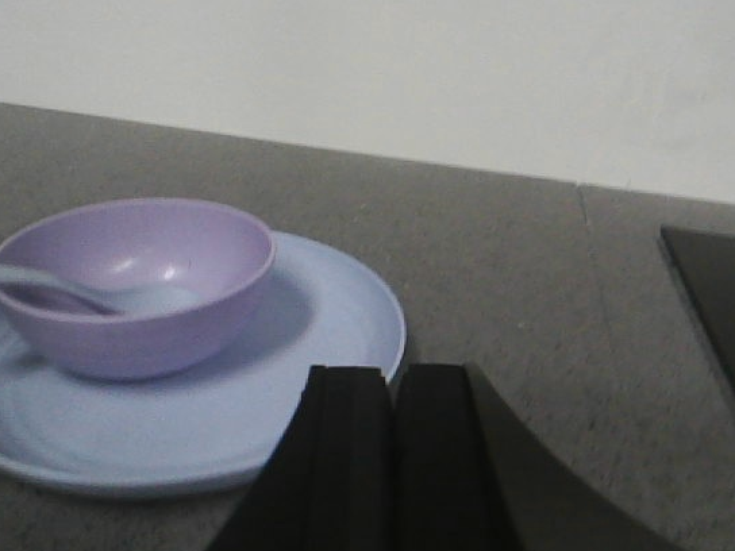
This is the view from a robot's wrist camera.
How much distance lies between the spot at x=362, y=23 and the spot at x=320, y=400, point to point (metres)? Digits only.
0.596
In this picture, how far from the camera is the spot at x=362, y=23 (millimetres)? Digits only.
637
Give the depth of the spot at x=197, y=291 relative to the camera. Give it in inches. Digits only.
15.4
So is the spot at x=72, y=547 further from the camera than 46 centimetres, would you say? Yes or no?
no
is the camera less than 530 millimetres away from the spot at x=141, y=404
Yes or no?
yes
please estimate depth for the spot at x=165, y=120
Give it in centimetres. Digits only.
73.1
